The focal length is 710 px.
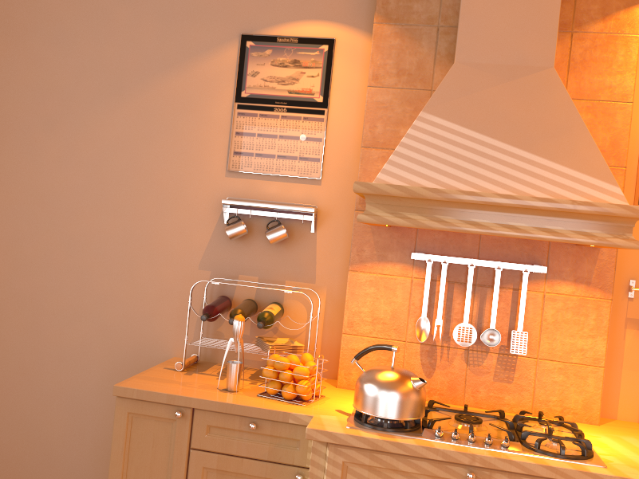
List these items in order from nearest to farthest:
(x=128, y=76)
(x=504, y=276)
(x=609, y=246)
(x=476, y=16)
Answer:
(x=609, y=246) → (x=476, y=16) → (x=504, y=276) → (x=128, y=76)

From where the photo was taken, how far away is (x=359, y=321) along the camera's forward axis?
2.85 metres

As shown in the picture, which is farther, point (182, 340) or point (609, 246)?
point (182, 340)

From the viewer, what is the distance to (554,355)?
2743mm

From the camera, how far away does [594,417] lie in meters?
2.72

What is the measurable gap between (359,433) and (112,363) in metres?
1.41

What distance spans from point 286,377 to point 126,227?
1111 millimetres

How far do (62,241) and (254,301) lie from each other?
0.95 meters

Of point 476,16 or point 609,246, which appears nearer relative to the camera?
point 609,246

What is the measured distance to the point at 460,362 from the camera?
110 inches

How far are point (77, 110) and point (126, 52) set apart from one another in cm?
35

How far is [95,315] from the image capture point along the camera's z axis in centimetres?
318

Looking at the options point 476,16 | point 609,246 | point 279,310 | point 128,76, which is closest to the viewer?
point 609,246

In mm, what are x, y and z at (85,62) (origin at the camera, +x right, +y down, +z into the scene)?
(-1070, -811, 3190)

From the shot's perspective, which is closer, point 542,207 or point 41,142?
point 542,207

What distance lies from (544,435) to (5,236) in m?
2.47

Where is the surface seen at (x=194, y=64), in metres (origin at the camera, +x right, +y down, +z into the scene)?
(-0.56, -0.78, 3.11)

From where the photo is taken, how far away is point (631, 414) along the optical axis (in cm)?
284

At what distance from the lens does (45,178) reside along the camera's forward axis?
3.22m

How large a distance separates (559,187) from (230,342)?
1272 mm

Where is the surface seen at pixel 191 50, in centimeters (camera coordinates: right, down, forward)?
(-57, -84, 311)

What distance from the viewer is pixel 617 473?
2149mm

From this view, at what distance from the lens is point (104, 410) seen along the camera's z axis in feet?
10.4
